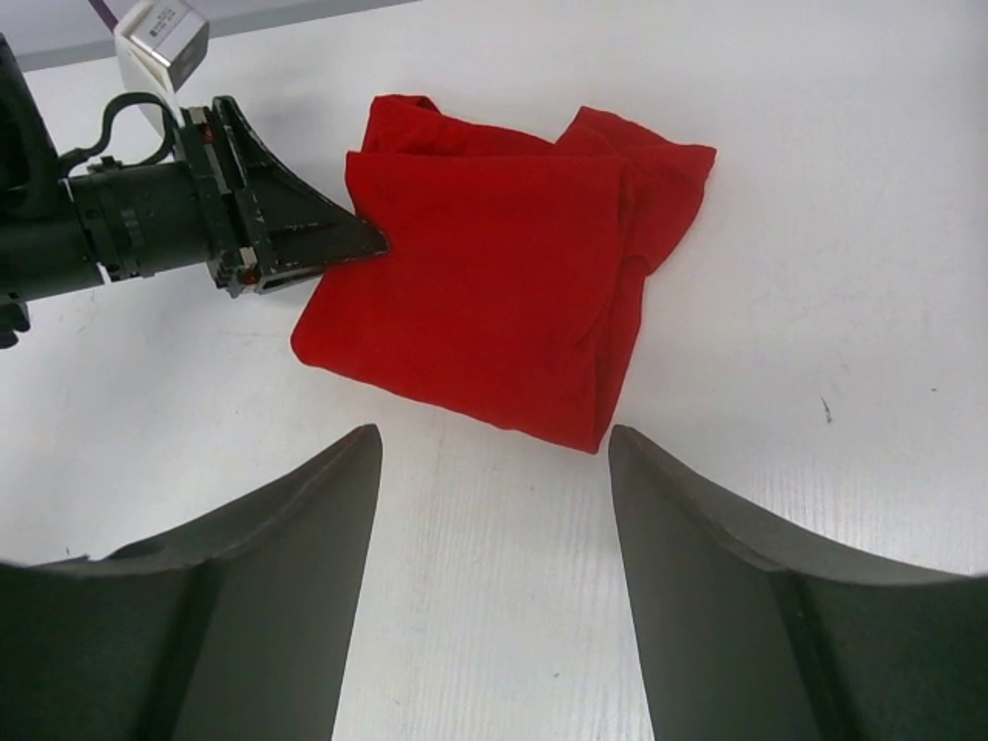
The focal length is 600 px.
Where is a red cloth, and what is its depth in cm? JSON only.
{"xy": [499, 315], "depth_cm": 34.9}
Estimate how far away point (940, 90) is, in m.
0.32
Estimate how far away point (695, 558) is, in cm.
8.5
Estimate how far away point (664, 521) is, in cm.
10.1
